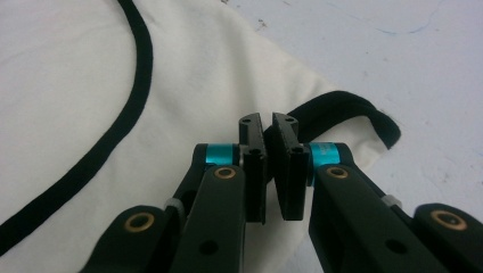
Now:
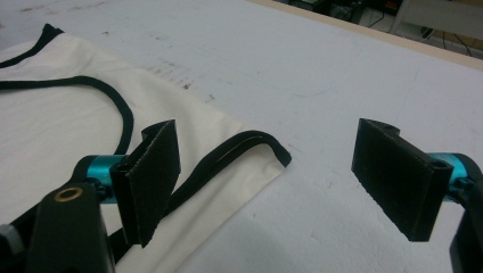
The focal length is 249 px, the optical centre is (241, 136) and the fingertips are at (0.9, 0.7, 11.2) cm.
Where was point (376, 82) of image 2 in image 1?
out of view
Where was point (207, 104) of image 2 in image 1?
[261, 35]
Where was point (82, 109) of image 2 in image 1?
[69, 27]
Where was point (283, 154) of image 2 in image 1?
[390, 132]
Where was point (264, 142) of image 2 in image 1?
[364, 114]
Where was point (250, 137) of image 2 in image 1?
[342, 103]
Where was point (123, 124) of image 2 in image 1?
[137, 54]
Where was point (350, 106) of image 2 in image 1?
[458, 54]
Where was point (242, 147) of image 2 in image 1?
[332, 117]
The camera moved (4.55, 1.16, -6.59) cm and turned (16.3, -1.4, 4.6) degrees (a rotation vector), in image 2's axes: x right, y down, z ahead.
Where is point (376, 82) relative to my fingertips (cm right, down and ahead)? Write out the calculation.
Match in image 1: out of view, so can't triangulate
Depth ≈ 27.6 cm
Right of the camera ≈ 15.2 cm
Down from the camera ≈ -6.0 cm
Offset = (right, down, depth) − fingertips = (15.2, -6.0, 27.6) − (0.9, 0.7, 11.2) = (14.3, -6.7, 16.4) cm
Would the fingertips close on that exact spot? no
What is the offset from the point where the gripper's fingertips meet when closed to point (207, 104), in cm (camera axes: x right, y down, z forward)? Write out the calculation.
Match in image 1: (261, 35)
Lens distortion: small
Corrected for the turn = (261, 35) rotated by (-16.3, 1.4, -4.6) degrees = (261, 109)
Parallax in x = 261 − 207 = 54 px
Pixels from centre = 261 − 241 = 20 px
Depth = (focal length × move right − pixels from centre × move ahead) ÷ parallax = (249 × 4.55 − 20 × (-6.59)) ÷ 54 = (1132.95 − (-131.8)) ÷ 54 = 1264.75 ÷ 54 = 23.4 cm
Right of the camera = (x − centre x) × depth ÷ focal length = (207 − 241) × 23.4 ÷ 249 = -3.2 cm
Down from the camera = (y − centre y) × depth ÷ focal length = (104 − 136) × 23.4 ÷ 249 = -3.0 cm
Offset = (right, down, depth) − fingertips = (-3.2, -3.0, 23.4) − (0.9, 0.7, 11.2) = (-4.1, -3.7, 12.2) cm
Would the fingertips close on that exact spot? no
